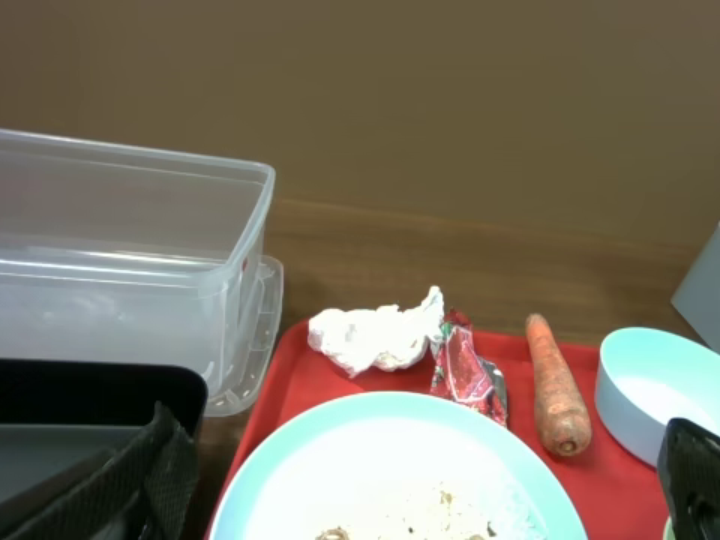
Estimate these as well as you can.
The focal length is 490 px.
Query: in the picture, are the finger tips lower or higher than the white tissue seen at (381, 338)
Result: lower
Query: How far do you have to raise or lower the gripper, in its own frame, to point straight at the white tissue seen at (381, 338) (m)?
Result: 0.126 m down
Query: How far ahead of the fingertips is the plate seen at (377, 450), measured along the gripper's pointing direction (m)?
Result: 0.142 m
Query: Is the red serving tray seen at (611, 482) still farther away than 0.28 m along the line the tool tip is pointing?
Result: no
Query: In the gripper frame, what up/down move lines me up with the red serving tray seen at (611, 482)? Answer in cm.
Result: 18.8 cm down
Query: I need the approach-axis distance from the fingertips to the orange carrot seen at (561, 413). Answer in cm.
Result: 17.0 cm
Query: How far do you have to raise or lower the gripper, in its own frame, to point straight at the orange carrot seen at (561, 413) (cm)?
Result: 14.7 cm down
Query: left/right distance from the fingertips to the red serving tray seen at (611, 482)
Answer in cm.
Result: 11.9 cm to the right
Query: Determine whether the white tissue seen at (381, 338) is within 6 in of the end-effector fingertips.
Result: no
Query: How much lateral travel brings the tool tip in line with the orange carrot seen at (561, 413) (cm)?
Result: 8.7 cm to the right
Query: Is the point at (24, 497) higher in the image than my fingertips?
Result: no
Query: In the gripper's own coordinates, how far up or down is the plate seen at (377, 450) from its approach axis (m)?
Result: 0.152 m down
